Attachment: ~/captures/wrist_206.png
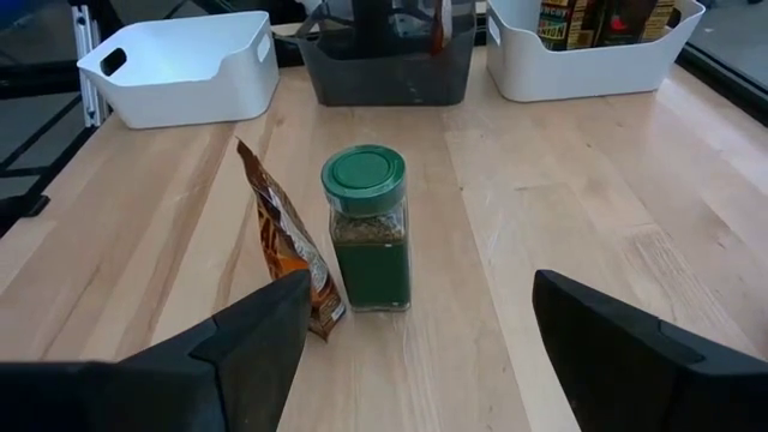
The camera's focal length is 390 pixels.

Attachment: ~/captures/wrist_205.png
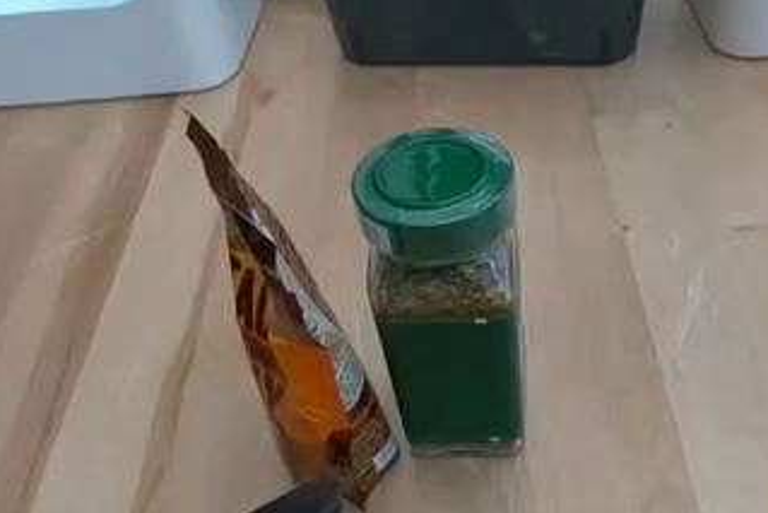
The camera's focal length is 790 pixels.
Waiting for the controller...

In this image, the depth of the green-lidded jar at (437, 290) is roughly 0.219 meters.
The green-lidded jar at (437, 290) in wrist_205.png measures 0.043 meters across.
